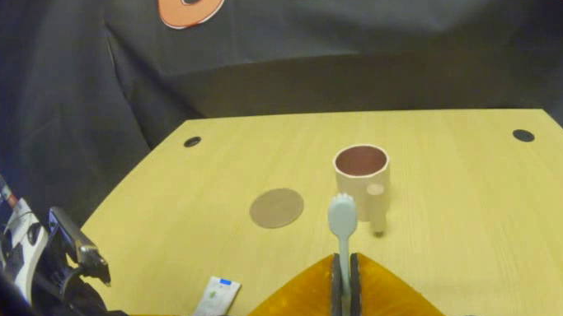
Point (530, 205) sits 26.5 centimeters from the camera.
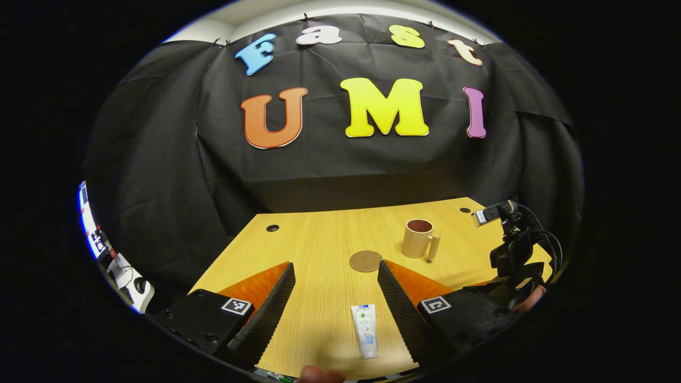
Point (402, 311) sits 7.6 centimeters from the camera.
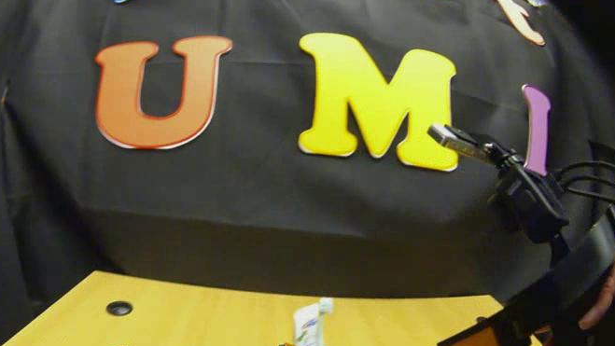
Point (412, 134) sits 59.9 centimeters from the camera.
